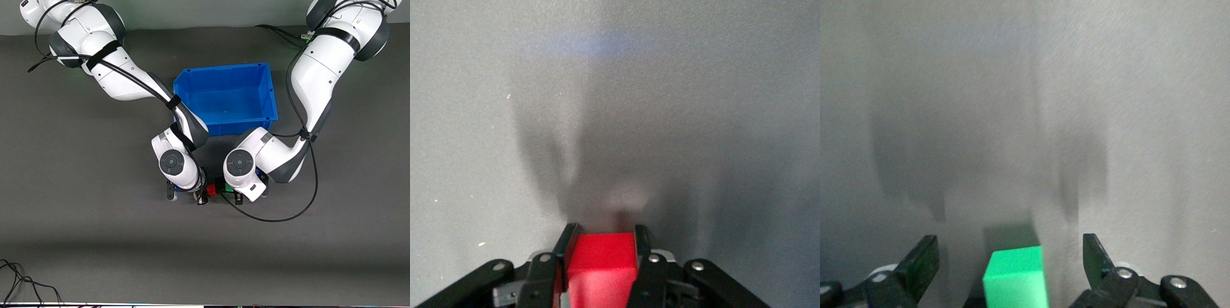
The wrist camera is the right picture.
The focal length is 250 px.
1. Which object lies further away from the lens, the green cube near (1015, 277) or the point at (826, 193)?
The point at (826, 193)
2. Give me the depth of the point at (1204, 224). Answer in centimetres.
16.5 cm
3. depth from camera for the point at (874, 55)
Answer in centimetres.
16.5 cm
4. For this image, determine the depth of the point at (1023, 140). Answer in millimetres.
167 mm
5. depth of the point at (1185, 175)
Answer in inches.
6.4 in
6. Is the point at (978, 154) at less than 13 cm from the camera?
Nope
